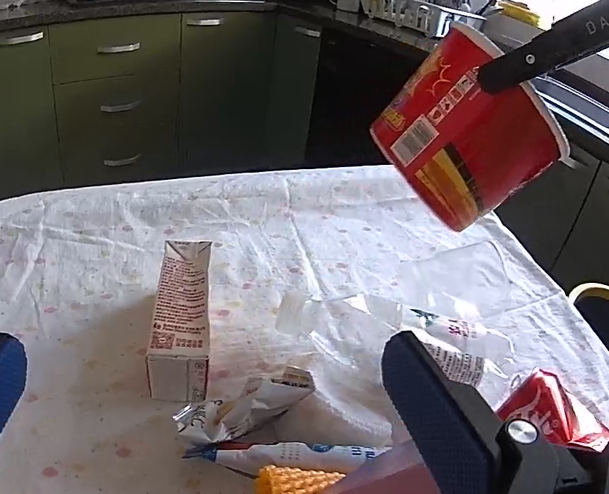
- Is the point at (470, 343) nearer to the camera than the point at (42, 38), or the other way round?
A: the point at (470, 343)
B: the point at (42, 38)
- A
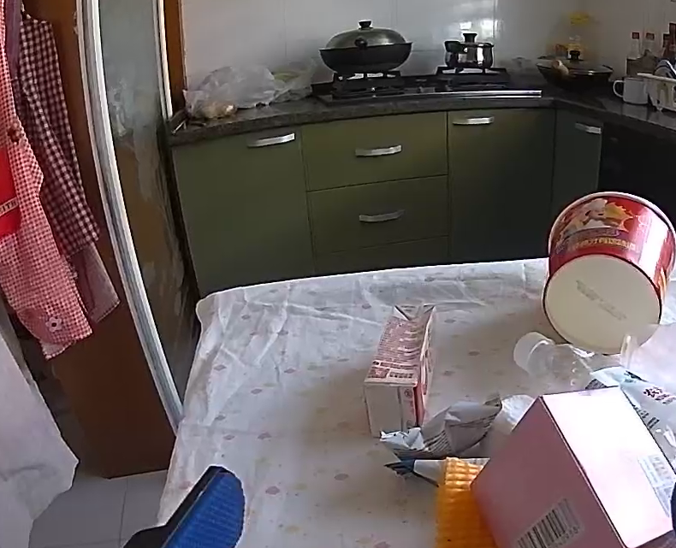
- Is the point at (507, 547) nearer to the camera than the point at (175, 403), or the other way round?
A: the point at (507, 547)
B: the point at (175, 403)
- A
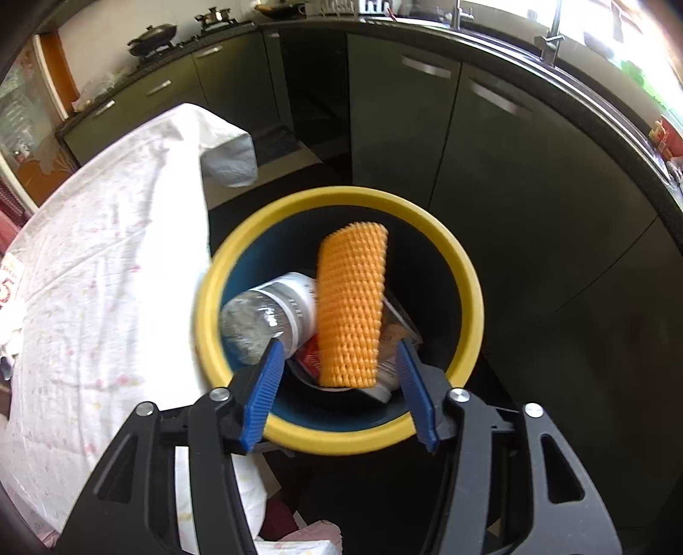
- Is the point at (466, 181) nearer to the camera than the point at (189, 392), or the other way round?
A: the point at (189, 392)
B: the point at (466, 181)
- A
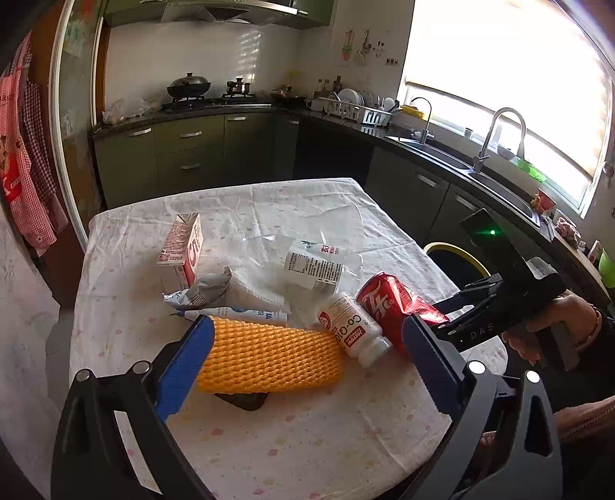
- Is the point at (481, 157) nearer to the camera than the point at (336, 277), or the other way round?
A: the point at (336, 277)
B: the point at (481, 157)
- A
